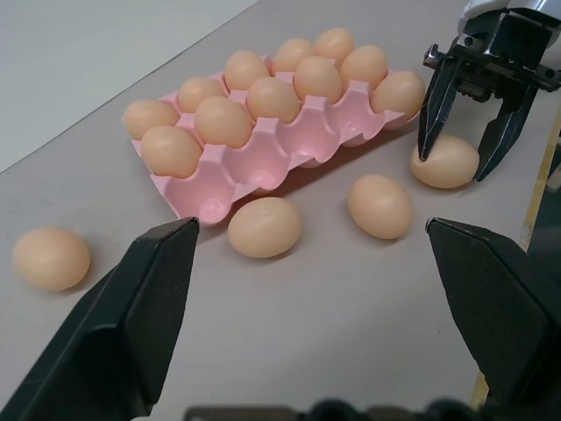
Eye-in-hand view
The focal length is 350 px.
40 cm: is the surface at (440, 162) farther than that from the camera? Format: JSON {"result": false}
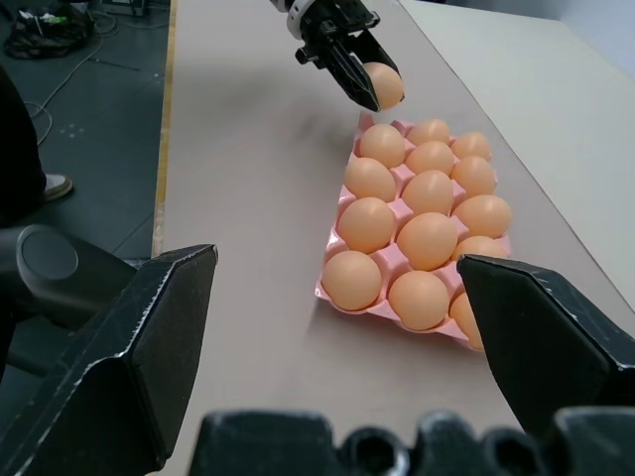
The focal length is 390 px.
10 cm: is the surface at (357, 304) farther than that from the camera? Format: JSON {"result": true}
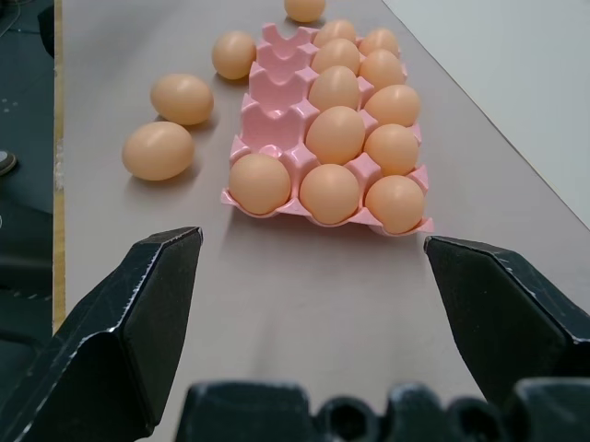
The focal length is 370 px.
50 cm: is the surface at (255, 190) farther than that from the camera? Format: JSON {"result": false}
